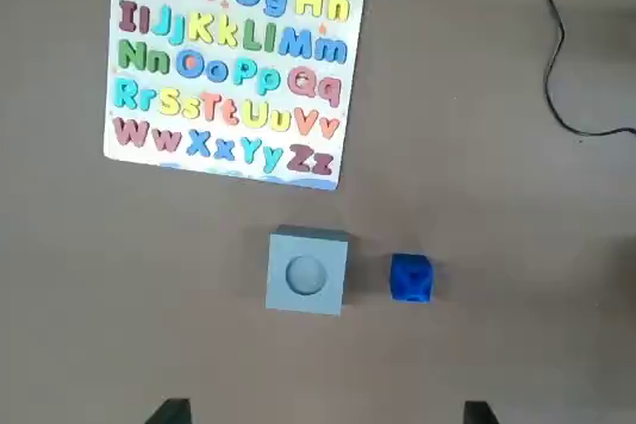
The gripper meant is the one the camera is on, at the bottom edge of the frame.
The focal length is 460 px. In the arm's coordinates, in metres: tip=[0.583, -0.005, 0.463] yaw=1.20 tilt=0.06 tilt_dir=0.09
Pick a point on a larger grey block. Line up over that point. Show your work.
Larger grey block: at (307, 272)
Spot straight below the gripper: (343, 238)
Offset right in the image ≈ -0.043 m
Offset up in the image ≈ -0.038 m
Image right, in the arm's axes = (cos(yaw), sin(yaw)) = (cos(1.20), sin(1.20)) = (0.362, 0.932)
Image up, in the arm's axes = (-sin(yaw), cos(yaw)) = (-0.932, 0.362)
Move = offset right × image right + offset up × image up = -0.043 × (0.362, 0.932) + (-0.038) × (-0.932, 0.362) = (0.020, -0.054) m
New position = tip + move = (0.583, -0.005) + (0.020, -0.054) = (0.603, -0.059) m
Length of the move = √(0.020² + (-0.054)²) = 0.058 m
Lined up before the move (within 0.02 m)? 0.058 ≥ 0.02, so no
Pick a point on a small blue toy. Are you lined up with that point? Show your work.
Small blue toy: at (411, 279)
Spot straight below the gripper: (343, 238)
Offset right in the image ≈ 0.079 m
Offset up in the image ≈ -0.046 m
Image right, in the arm's axes = (cos(yaw), sin(yaw)) = (cos(1.20), sin(1.20)) = (0.362, 0.932)
Image up, in the arm's axes = (-sin(yaw), cos(yaw)) = (-0.932, 0.362)
Move = offset right × image right + offset up × image up = 0.079 × (0.362, 0.932) + (-0.046) × (-0.932, 0.362) = (0.071, 0.057) m
New position = tip + move = (0.583, -0.005) + (0.071, 0.057) = (0.654, 0.052) m
Length of the move = √(0.071² + 0.057²) = 0.091 m
Lined up (within 0.02 m)? 0.091 ≥ 0.02, so no
